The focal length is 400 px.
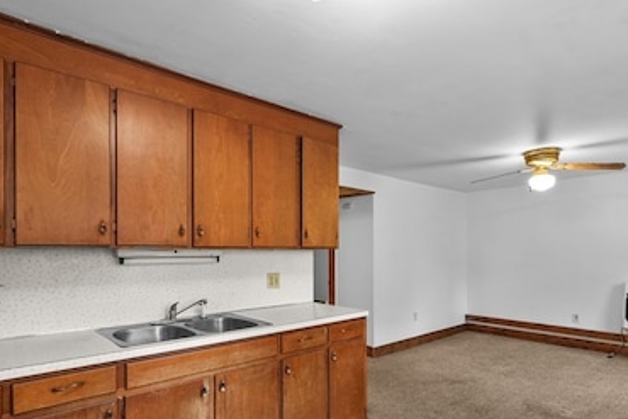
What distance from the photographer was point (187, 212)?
8.17 feet

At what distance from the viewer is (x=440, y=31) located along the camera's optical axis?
6.57ft

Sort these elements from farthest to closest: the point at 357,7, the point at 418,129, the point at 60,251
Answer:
the point at 418,129 > the point at 60,251 > the point at 357,7

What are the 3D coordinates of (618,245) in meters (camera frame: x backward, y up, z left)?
(-5.20, -0.51, -4.06)

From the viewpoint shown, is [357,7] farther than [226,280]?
No

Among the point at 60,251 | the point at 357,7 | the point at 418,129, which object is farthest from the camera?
the point at 418,129

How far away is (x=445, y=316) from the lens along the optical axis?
243 inches

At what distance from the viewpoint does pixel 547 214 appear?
5876 mm

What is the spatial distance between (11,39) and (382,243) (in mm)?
4159

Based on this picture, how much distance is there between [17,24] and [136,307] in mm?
1551

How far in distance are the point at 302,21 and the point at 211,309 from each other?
6.27 ft

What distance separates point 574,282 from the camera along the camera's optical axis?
18.1 feet

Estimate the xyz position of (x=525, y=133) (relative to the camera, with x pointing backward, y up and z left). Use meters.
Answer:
(-3.52, 0.62, -1.83)

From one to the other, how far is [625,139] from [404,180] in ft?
8.31

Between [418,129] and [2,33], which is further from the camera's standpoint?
[418,129]

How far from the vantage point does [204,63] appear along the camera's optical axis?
2.39m

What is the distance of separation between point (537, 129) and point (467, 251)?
3671mm

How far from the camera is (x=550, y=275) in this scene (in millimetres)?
5753

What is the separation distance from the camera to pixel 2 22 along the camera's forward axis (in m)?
2.00

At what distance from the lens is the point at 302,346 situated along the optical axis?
101 inches

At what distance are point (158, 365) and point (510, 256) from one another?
576 cm

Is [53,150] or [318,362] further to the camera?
[318,362]

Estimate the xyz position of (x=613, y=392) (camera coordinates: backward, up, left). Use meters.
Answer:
(-3.65, -1.80, -2.93)
